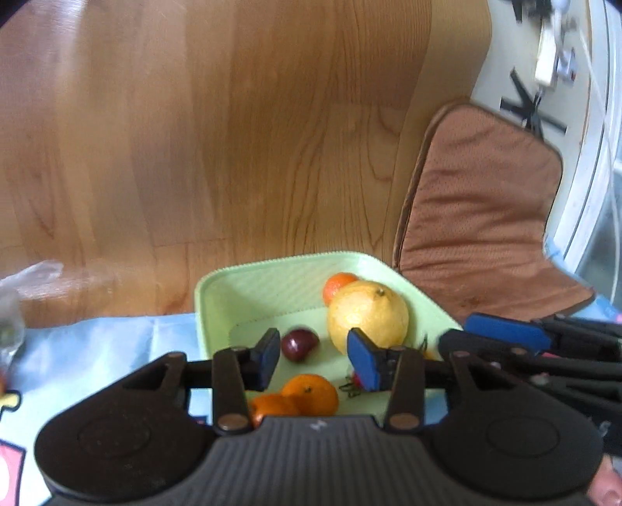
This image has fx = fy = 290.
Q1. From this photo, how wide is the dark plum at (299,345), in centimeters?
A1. 3

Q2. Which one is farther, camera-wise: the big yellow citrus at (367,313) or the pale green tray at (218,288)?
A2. pale green tray

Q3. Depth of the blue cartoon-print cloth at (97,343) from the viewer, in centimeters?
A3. 20

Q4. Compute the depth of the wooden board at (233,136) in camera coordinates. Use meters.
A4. 0.23

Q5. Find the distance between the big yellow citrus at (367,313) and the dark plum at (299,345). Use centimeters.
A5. 6

